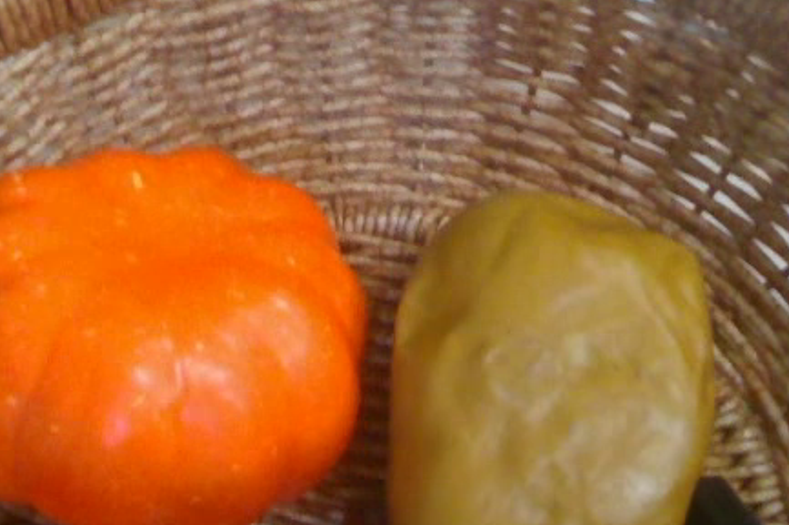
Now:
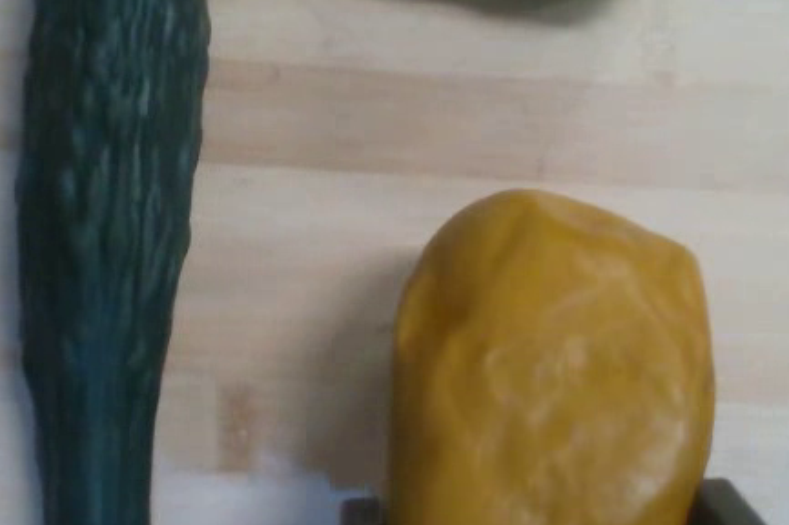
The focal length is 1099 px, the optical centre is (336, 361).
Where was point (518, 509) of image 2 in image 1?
moved
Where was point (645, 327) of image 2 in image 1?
moved
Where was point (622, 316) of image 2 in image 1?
moved
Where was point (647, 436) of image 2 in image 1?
moved
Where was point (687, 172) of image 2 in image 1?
out of view
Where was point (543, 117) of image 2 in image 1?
out of view
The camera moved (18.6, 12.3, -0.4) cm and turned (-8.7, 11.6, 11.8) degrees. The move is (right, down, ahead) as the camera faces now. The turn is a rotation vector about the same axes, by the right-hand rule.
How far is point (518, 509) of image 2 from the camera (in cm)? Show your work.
Same point in image 1: it moved, so can't triangulate
Depth by eye ≈ 15.3 cm
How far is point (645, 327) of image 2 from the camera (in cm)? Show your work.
Same point in image 1: it moved, so can't triangulate
Depth by eye ≈ 16.3 cm
